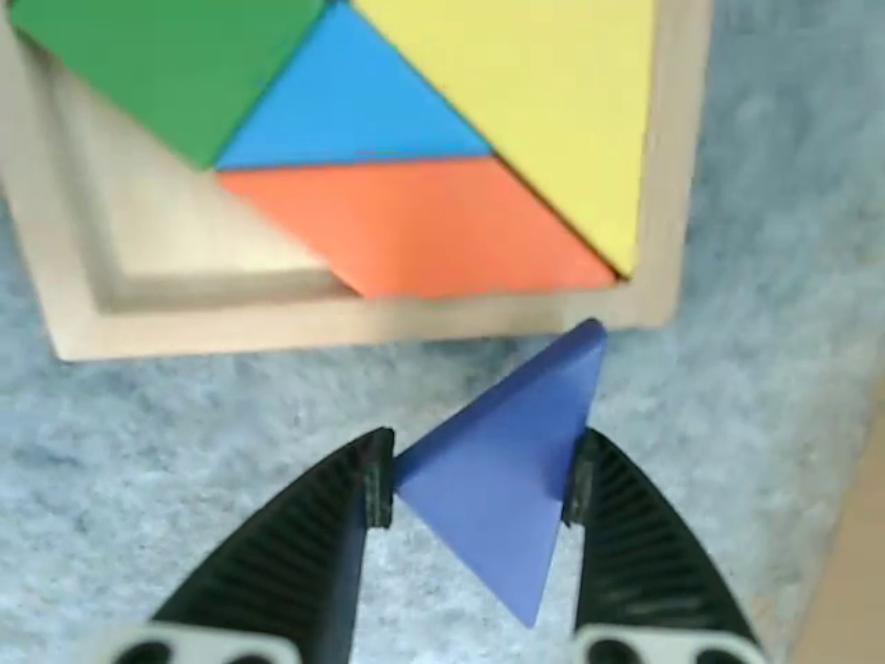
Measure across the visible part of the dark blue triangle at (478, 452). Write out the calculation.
Real span ~ 2.8 cm
Edges: (424, 438), (568, 476)
Span in pixels = sqrt((568 - 424)**2 + (476 - 438)**2) = 149 px
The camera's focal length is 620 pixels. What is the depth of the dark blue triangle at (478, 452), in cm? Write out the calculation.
Depth = focal length * real span / span in pixels = 620 * 2.8 / 149 = 11.7 cm
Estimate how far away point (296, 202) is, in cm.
11.3
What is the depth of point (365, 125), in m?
0.108
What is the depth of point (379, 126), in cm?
10.9
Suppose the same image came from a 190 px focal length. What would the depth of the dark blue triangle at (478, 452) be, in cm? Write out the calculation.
Depth = focal length * real span / span in pixels = 190 * 2.8 / 149 = 3.6 cm
